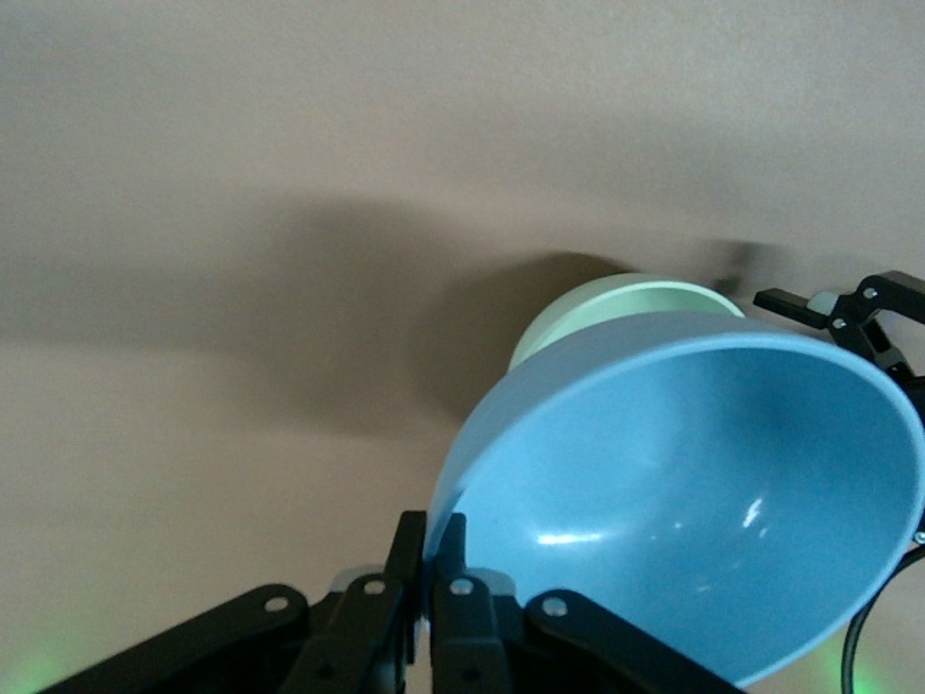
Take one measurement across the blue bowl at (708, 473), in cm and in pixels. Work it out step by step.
Physical size ≈ 12.0 cm
Opposite edges: (482, 401), (897, 557)
Size in the image = √((897 - 482)² + (557 - 401)²) = 443 px
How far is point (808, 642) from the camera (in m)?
0.160
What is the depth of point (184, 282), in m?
0.277
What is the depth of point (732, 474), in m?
0.186
